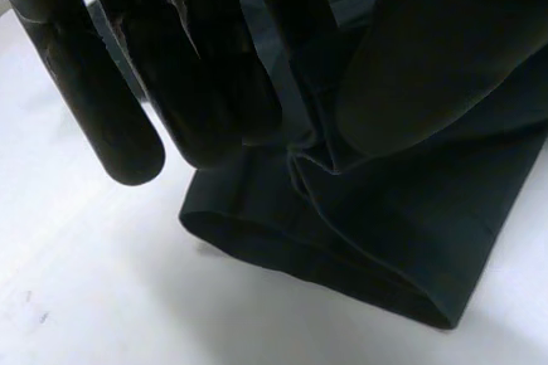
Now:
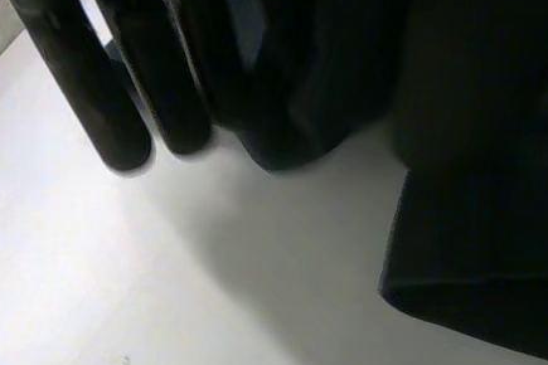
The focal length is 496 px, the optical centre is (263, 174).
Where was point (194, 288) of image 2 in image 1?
[81, 249]
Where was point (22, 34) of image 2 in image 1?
out of view
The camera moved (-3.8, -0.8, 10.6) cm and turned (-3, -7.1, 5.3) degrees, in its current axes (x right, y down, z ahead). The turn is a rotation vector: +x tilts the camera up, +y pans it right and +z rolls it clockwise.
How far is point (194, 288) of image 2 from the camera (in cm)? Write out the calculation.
Match in image 1: (81, 249)
Lens distortion: small
Without the rotation = (81, 249) rotated by (3, 7.1, -5.3) degrees = (155, 233)
Disparity in y = 233 - 288 = -55 px
Pixels from centre = 233 - 174 = 59 px
Depth = (focal length * move down - pixels from centre * move ahead) / disparity = (496 * (-0.8) - 59 * 10.6) / (-55) = (-396.8 - 625.4) / (-55) = -1022.2 / (-55) = 18.6 cm
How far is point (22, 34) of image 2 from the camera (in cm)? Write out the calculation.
Match in image 1: out of view, so can't triangulate
Estimated depth: about 62.1 cm
